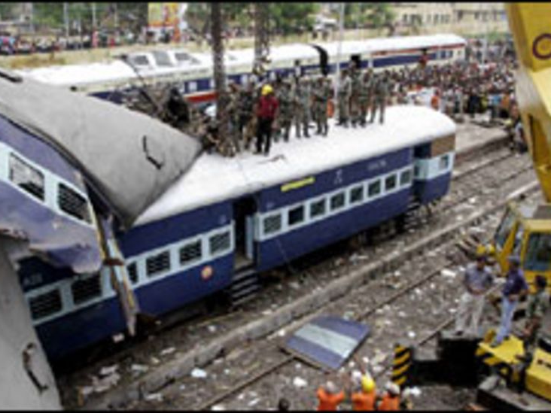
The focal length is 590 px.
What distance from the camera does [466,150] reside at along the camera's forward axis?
75.9 feet

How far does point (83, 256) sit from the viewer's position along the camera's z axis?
679cm

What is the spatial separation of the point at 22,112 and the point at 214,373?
4.98 m

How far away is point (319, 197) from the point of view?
1213cm

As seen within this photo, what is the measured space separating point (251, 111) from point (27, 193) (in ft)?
20.5

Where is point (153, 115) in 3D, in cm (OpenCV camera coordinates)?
(-262, -196, 1269)

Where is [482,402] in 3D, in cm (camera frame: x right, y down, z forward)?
(297, 282, 861)

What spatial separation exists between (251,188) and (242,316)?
2506 millimetres

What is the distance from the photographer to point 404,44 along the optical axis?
3807 centimetres

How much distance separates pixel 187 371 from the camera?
9.56 m

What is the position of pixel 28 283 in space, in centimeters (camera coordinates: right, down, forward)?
(-329, 103, 781)

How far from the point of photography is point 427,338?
10769mm

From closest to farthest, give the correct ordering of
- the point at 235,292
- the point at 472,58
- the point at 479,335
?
1. the point at 479,335
2. the point at 235,292
3. the point at 472,58

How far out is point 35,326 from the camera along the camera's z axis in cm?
801

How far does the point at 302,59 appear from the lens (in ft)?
97.7

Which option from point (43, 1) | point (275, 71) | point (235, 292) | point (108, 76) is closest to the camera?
point (235, 292)

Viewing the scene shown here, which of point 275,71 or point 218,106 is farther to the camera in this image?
point 275,71

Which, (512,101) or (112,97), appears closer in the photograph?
(112,97)

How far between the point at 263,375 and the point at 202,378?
0.97 metres

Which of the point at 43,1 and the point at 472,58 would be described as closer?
the point at 472,58

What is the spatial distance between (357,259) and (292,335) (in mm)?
3780

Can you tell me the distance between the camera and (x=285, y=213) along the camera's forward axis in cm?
1152

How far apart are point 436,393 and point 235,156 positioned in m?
5.68
